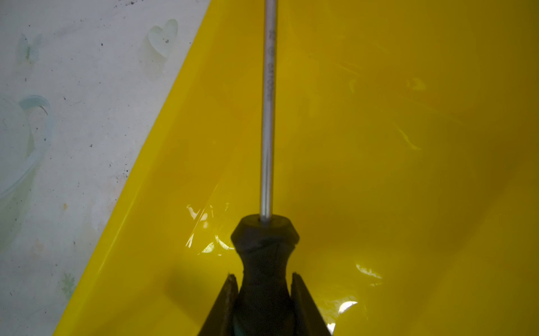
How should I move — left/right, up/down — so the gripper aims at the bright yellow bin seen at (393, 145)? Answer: Right by 8.3 cm and up by 5.0 cm.
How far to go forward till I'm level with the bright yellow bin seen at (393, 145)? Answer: 5.1 cm.
